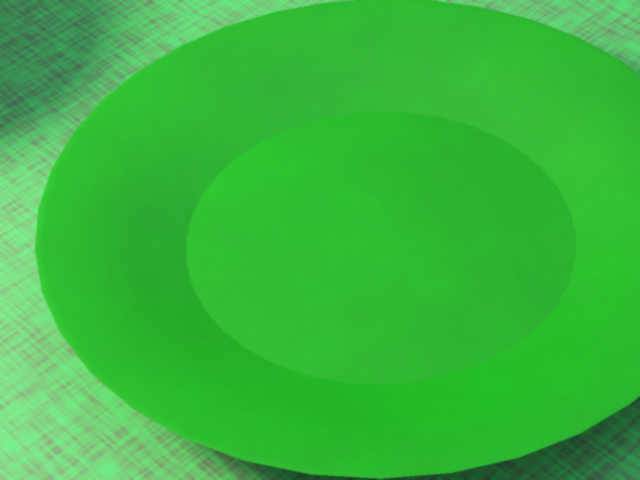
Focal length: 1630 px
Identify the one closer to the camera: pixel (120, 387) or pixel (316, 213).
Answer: pixel (120, 387)
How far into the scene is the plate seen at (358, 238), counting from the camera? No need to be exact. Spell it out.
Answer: sixty-four centimetres
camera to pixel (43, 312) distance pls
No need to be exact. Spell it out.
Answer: sixty-three centimetres
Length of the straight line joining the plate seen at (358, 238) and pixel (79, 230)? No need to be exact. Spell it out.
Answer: eleven centimetres
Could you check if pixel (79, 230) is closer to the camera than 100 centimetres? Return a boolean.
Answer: true
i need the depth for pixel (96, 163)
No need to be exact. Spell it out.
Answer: sixty-six centimetres
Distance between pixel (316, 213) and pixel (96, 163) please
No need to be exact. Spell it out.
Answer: nine centimetres
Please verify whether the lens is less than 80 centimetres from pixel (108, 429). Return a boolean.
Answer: true
